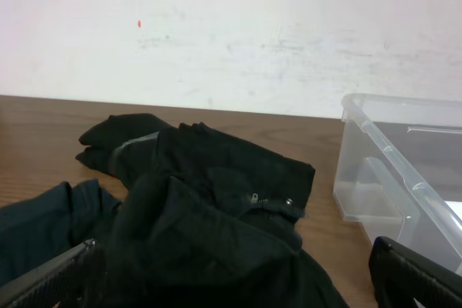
fingertips to the container at (419, 187) along approach axis ... 8.7 cm
end effector tip to the black garment at (31, 230) distance ... 24.5 cm
the container at (419, 187) left/right from fingers ... right: 12.7 cm
